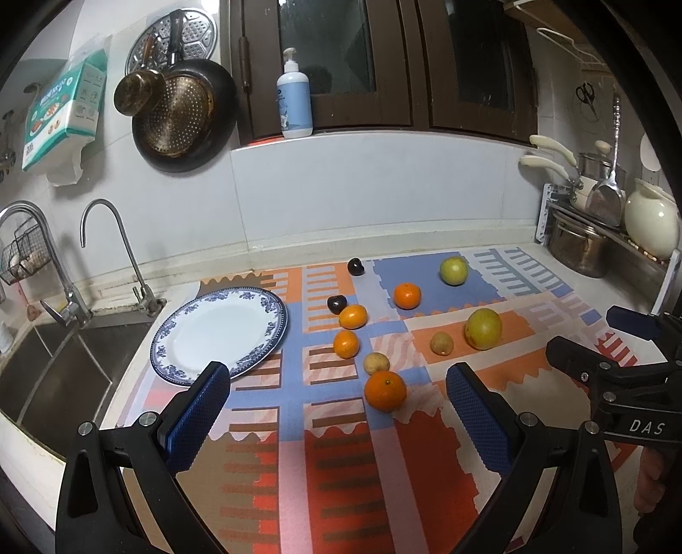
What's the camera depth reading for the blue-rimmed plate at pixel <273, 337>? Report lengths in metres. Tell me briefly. Depth: 0.32 meters.
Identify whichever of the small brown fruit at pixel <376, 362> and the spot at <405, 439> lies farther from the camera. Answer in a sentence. I think the small brown fruit at pixel <376, 362>.
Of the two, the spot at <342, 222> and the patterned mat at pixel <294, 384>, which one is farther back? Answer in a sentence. The spot at <342, 222> is further away.
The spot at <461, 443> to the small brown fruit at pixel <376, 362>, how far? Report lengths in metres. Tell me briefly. ~0.12 meters
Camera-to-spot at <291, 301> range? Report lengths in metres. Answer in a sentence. It's 0.41 meters away.
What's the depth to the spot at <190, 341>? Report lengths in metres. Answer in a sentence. It's 0.34 meters away.
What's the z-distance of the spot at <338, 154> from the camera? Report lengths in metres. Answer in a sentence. Its depth is about 0.43 meters.
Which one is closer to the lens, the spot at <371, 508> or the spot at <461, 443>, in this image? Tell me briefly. The spot at <371, 508>, it seems.
